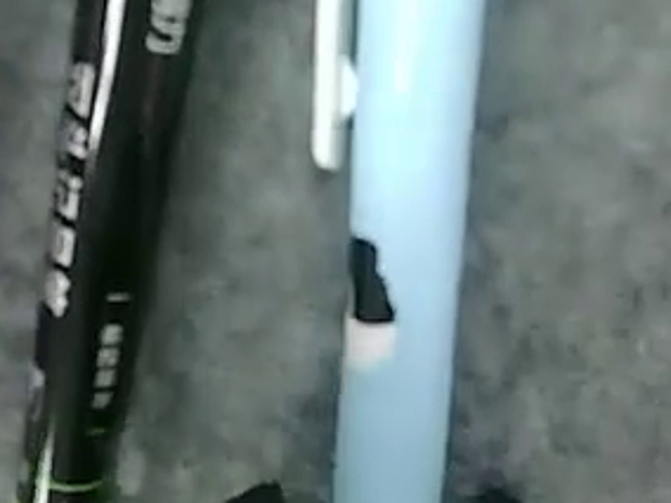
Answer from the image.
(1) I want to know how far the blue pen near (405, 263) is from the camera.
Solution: Around 10.5cm.
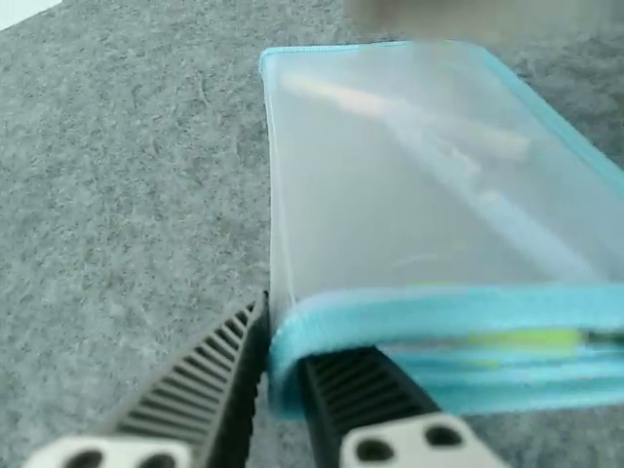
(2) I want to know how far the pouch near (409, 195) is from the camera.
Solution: Around 18.4cm.
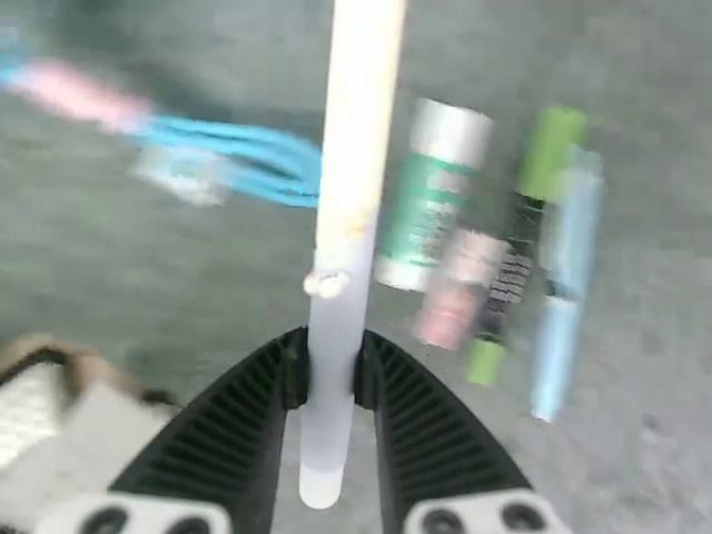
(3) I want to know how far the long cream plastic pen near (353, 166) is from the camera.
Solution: Around 10.4cm.
